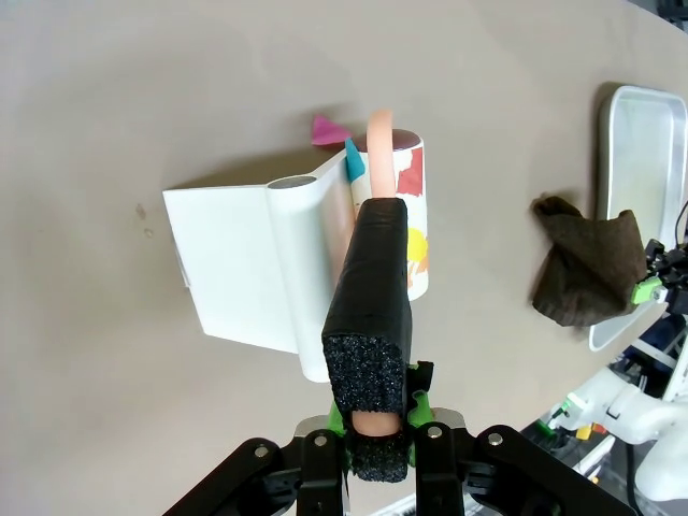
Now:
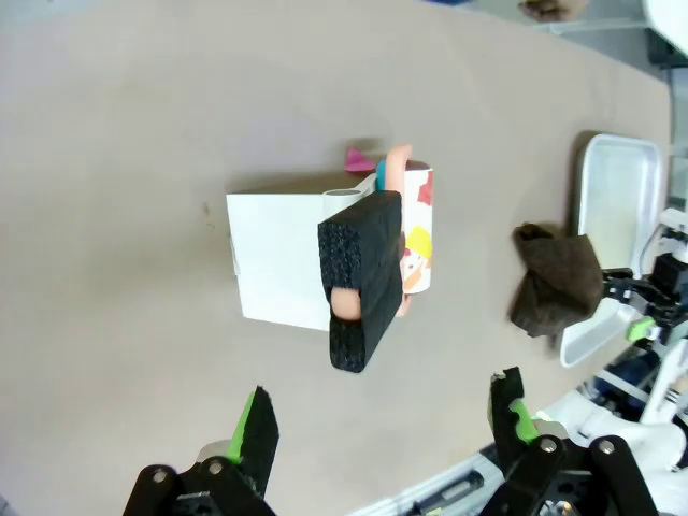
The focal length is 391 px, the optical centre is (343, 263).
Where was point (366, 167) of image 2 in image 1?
[337, 138]
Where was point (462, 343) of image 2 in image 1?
[477, 337]
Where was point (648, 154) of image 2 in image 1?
[675, 108]
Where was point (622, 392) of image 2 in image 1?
[649, 357]
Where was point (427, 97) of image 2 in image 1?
[412, 46]
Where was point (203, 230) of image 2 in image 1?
[142, 238]
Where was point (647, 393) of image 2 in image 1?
[674, 359]
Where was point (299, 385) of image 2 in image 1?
[284, 402]
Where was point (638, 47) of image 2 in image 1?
[648, 0]
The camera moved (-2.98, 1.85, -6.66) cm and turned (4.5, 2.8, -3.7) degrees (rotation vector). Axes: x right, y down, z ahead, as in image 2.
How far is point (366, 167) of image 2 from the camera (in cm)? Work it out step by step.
Same point in image 1: (337, 138)
Lens distortion: small
With the camera's turn undone = (337, 138) rotated by (-4.5, -2.8, 3.7) degrees = (325, 170)
Disparity in x = 325 - 366 = -41 px
Pixels from centre = 325 - 343 = -18 px
Depth = (focal length * move right - pixels from centre * move ahead) / disparity = (391 * (-2.98) - (-18) * (-6.66)) / (-41) = (-1165.18 - 119.88) / (-41) = -1285.06 / (-41) = 31.3 cm
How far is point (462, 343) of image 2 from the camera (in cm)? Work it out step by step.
Same point in image 1: (477, 337)
Lens distortion: too large to triangulate
Depth ~ 44.5 cm
